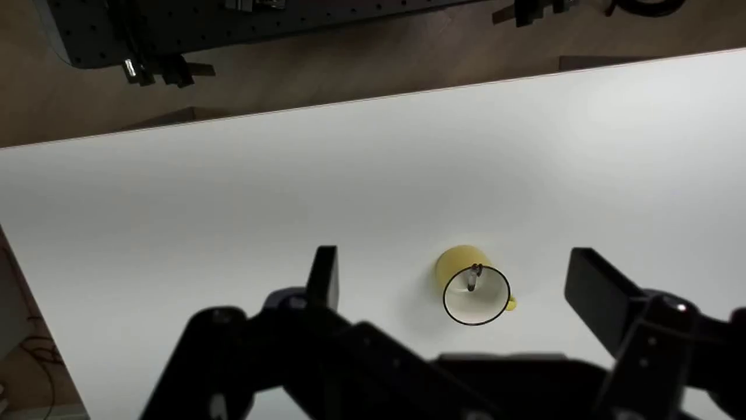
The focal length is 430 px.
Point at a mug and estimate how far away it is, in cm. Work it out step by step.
Pixel: (456, 262)
Opposite edges: (452, 247), (489, 321)
Size in the image = sqrt((489 - 452)**2 + (321 - 247)**2) = 83 px
Physical size ~ 11.8 cm
Depth = focal length * physical size / size in the image = 430 * 11.8 / 83 = 61.1 cm
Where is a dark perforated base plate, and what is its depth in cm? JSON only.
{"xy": [262, 26], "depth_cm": 51.2}
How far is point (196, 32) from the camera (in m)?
0.510
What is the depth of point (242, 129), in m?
0.572
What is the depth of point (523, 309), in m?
0.702
